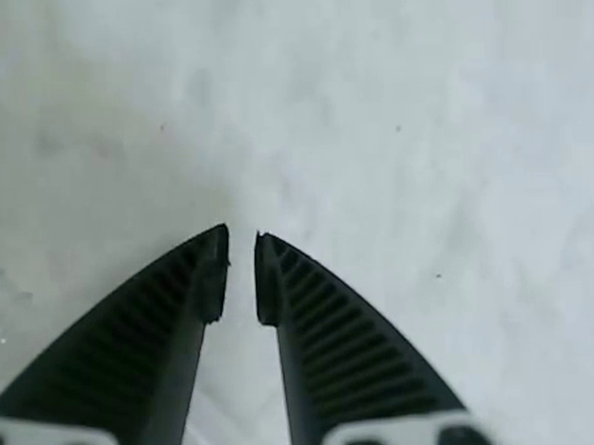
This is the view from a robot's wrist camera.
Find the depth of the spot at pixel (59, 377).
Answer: around 9.0 cm
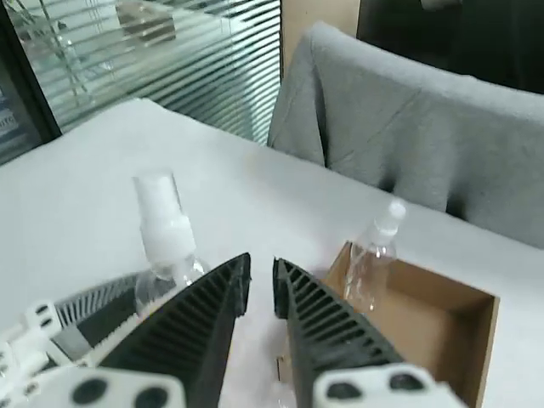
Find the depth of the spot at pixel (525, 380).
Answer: around 35.3 cm
